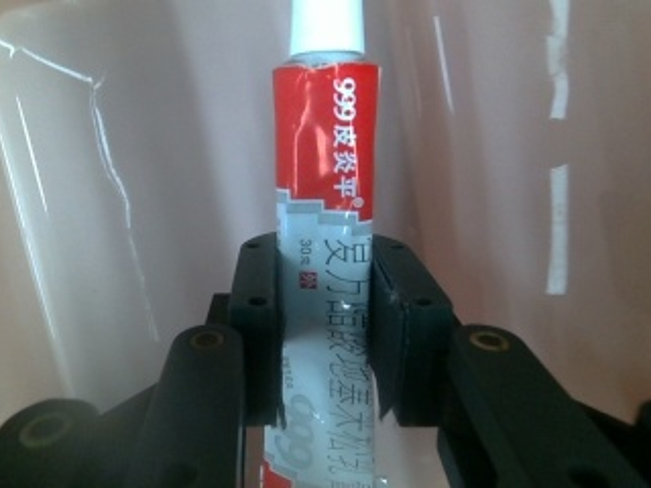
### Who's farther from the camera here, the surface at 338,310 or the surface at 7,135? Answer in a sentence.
That would be the surface at 7,135.

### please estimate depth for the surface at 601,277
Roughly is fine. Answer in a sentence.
The depth is 0.16 m.

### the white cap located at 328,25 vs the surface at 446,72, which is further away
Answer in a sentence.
That would be the surface at 446,72.

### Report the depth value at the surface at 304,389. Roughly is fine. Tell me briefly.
About 0.09 m.

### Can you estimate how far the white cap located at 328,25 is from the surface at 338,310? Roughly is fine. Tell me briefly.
Around 0.06 m.

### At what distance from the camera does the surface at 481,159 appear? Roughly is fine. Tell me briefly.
Somewhere near 0.15 m.

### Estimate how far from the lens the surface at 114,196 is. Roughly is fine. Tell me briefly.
Somewhere near 0.15 m.

